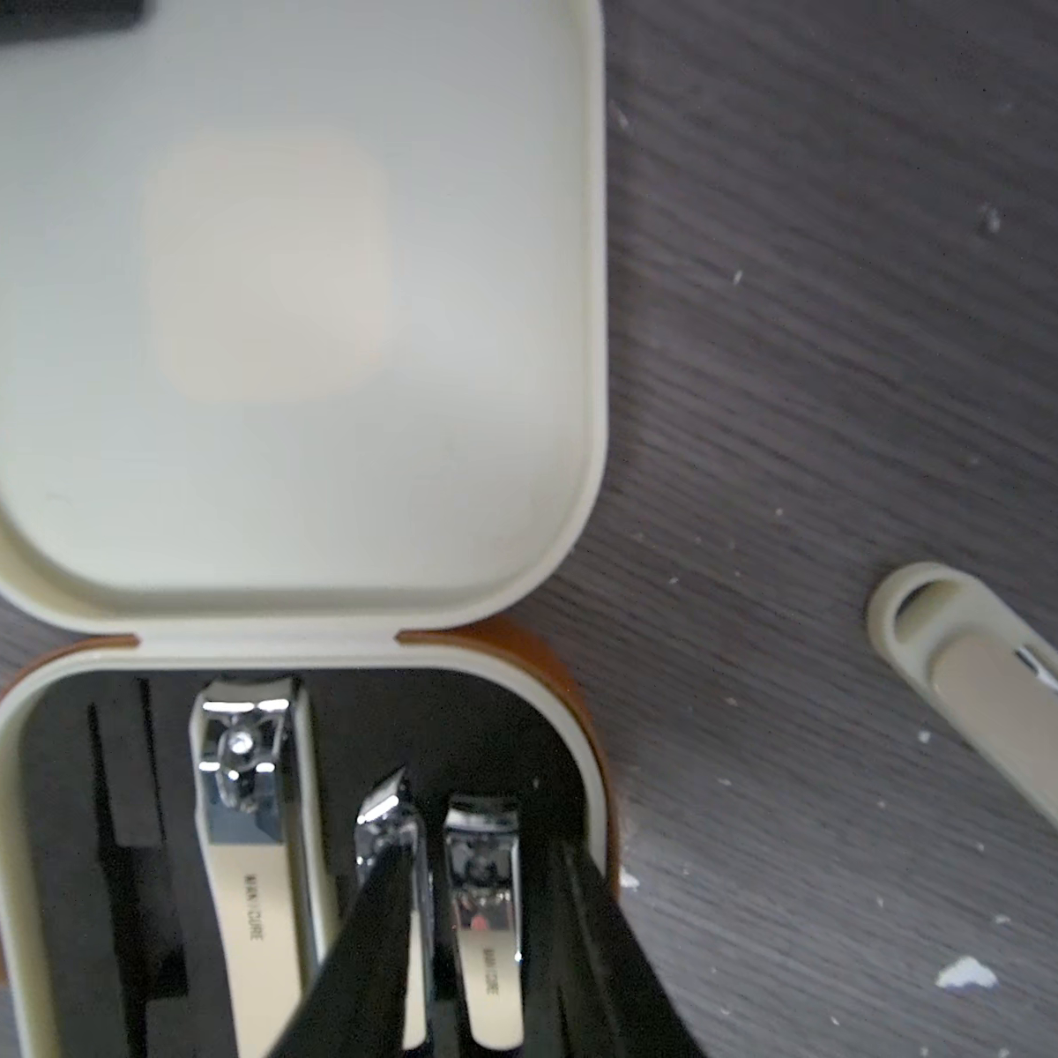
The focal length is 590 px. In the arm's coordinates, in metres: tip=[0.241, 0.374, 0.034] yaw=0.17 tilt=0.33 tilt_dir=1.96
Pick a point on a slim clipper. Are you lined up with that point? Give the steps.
Slim clipper: pixel (480, 828)
Where the gripper would land: (516, 795)
Error right in the image ≈ -0.004 m
Error up in the image ≈ 0.007 m (as if seen from straight overhead; perspective puts the point's pixel below the landing spot)
Image right, in the arm's axes = (cos(yaw), sin(yaw)) = (cos(0.17), sin(0.17)) = (0.986, 0.169)
Image up, in the arm's axes = (-sin(yaw), cos(yaw)) = (-0.169, 0.986)
Move = error right × image right + error up × image up = -0.004 × (0.986, 0.169) + 0.007 × (-0.169, 0.986) = (-0.005, 0.006) m
Target = tip + move = (0.241, 0.374) + (-0.005, 0.006) = (0.236, 0.380) m
Distance to move = √((-0.005)² + 0.006²) = 0.008 m
Lined up (within 0.02 m)? 0.008 < 0.02, so yes
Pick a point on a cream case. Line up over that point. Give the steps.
Cream case: pixel (257, 222)
Where the gripper would land: (516, 795)
Error right in the image ≈ -0.042 m
Error up in the image ≈ 0.096 m
Image right, in the arm's axes = (cos(yaw), sin(yaw)) = (cos(0.17), sin(0.17)) = (0.986, 0.169)
Image up, in the arm's axes = (-sin(yaw), cos(yaw)) = (-0.169, 0.986)
Move = error right × image right + error up × image up = -0.042 × (0.986, 0.169) + 0.096 × (-0.169, 0.986) = (-0.058, 0.088) m
Target = tip + move = (0.241, 0.374) + (-0.058, 0.088) = (0.183, 0.462) m
Distance to move = √((-0.058)² + 0.088²) = 0.105 m
Lined up before moving (within 0.02 m)? 0.105 ≥ 0.02, so no
